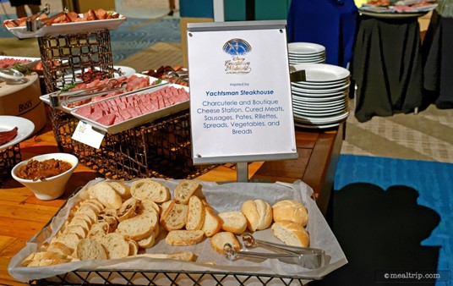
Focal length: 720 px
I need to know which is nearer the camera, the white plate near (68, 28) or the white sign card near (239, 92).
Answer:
The white sign card.
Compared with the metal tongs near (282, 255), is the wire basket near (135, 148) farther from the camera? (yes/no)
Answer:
Yes.
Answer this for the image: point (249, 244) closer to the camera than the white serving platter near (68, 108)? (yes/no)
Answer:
Yes.
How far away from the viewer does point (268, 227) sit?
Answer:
~154.9 centimeters.
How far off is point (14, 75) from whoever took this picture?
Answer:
~214.1 centimeters.
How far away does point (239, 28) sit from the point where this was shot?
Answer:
~157.2 centimeters.
